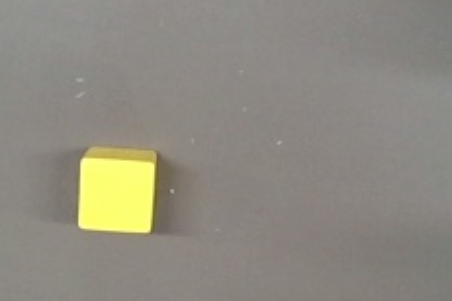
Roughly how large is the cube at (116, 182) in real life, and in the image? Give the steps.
Physical size ≈ 5.6 cm
Opposite edges: (114, 232), (119, 150)
Apparent size = √((119 − 114)² + (232 − 150)²) = 82 px
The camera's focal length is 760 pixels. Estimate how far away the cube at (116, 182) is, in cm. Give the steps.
Depth = focal length × physical size / apparent size = 760 × 5.6 / 82 = 51.9 cm
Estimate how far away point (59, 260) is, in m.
0.565
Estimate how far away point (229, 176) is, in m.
0.555
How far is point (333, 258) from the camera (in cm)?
56.3
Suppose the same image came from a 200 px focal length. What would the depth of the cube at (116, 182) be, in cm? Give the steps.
Depth = focal length × physical size / apparent size = 200 × 5.6 / 82 = 13.7 cm
